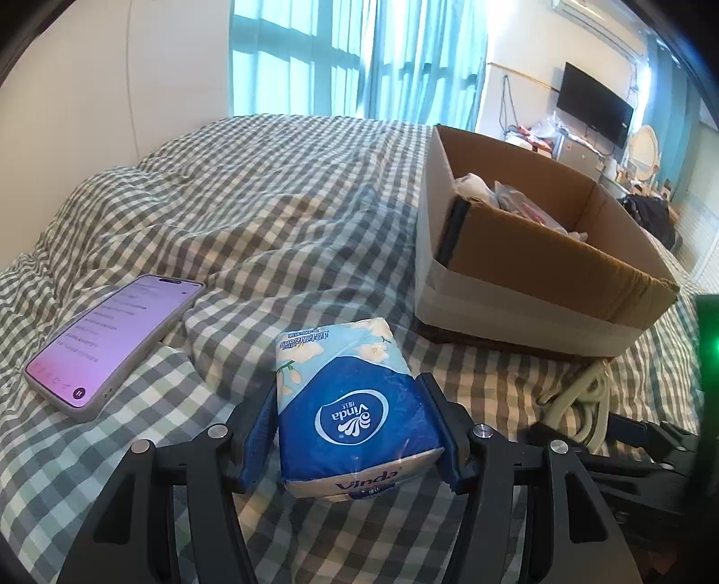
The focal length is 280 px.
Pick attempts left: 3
Which object lies further away from the lens, the blue Vinda tissue pack at <355, 404> or the cardboard box at <530, 252>?
The cardboard box.

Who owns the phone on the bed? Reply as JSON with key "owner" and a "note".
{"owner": null, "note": "can't tell who owns the phone from the photo"}

What is the depth value of the phone at <113, 342>?
12.6cm.

Tell me if pixel <374, 178> is nearer to the camera than 20cm.
No.

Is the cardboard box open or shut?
Open at the top

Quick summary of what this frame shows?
A black gripper is at a blue Vinda tissue pack on a checked bedspread, with a phone to the left and a cardboard box behind.

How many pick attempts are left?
3 attempts

